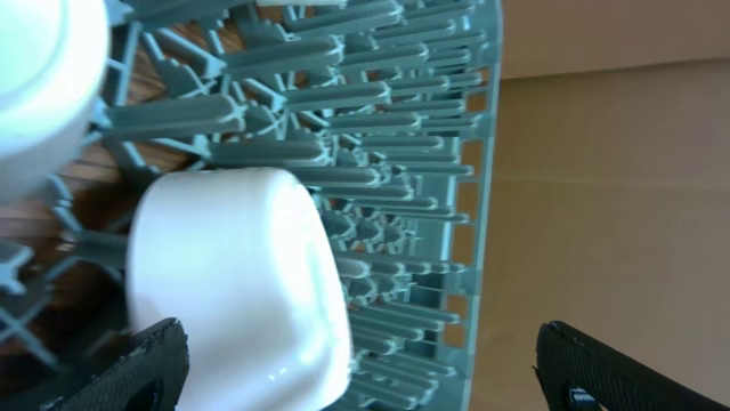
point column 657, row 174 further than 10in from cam yes
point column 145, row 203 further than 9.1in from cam no
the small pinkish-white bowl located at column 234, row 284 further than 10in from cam no
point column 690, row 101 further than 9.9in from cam yes
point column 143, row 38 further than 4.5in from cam yes
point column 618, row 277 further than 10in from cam yes
